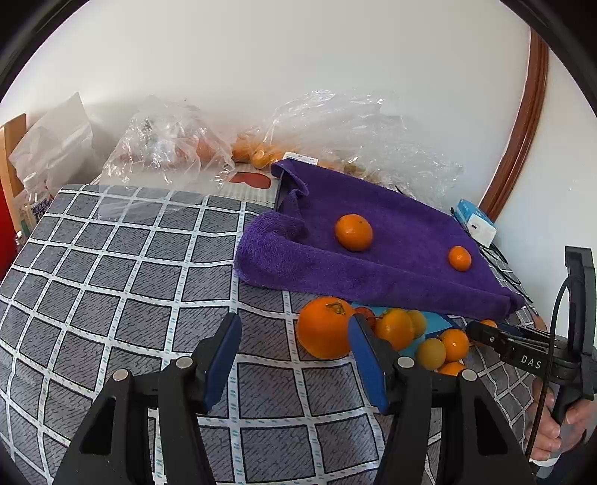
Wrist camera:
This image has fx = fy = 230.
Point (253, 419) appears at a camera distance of 10.2 centimetres.
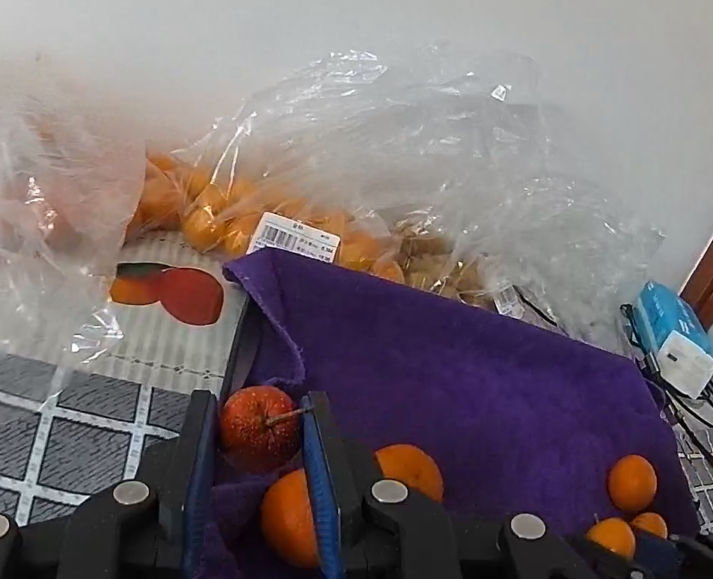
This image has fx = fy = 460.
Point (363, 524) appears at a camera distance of 7.4 centimetres.
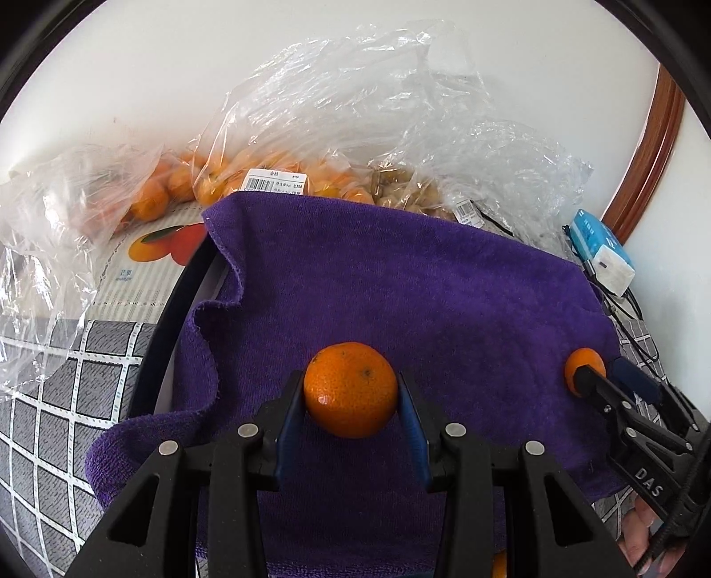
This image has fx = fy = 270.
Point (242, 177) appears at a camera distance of 20.6 centimetres.
